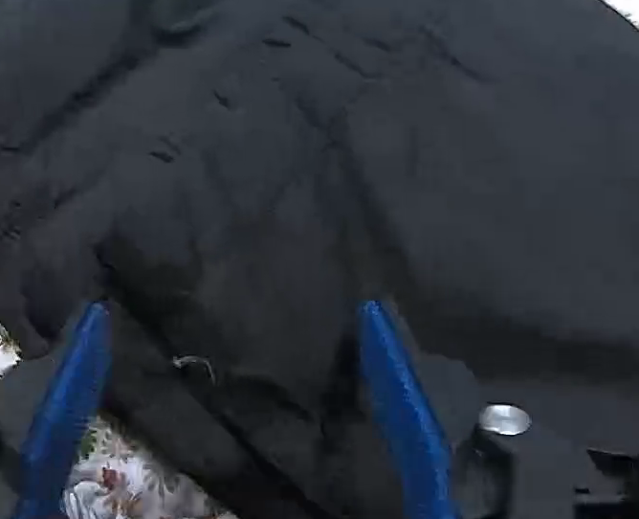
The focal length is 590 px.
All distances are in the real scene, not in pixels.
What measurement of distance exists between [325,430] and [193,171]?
88mm

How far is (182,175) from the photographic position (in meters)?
0.18

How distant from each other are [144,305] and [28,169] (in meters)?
0.07

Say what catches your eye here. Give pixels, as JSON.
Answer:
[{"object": "black pants", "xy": [329, 118]}]

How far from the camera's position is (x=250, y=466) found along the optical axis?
0.16m

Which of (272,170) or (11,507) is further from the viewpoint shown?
(272,170)

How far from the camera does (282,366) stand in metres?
0.16

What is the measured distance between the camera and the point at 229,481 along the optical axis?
0.16m

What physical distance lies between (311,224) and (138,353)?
6.4cm

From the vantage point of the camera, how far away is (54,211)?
0.583ft

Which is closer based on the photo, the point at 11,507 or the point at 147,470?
the point at 11,507

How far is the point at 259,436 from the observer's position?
0.515 ft

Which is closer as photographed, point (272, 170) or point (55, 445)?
point (55, 445)

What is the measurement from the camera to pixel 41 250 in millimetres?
173

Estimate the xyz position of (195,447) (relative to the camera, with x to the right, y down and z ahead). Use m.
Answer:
(-0.034, 0.055, 0.161)

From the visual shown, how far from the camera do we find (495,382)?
0.16 m

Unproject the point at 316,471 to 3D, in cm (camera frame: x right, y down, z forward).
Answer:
(0.0, 5.7, 15.1)
